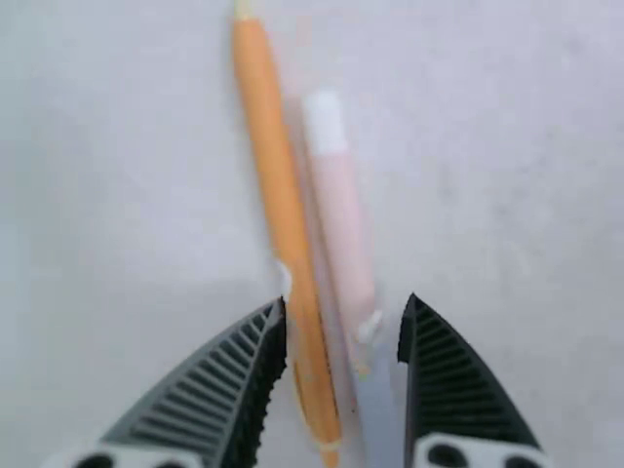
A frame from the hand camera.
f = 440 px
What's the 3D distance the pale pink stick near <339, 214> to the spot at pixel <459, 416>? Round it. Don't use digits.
Six centimetres
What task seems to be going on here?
It looks like a pen-like stick is about to be picked up from the surface.
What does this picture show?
Two thin, pen-like sticks, one orange and one pale pink with white and grey parts, lie side by side on a pale surface, with two black ribbed gripper fingers at the bottom of the view.
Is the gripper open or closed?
The gripper is open, with a gap between its two fingers.
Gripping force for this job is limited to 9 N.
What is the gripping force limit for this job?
The gripping force limit is 9 N.
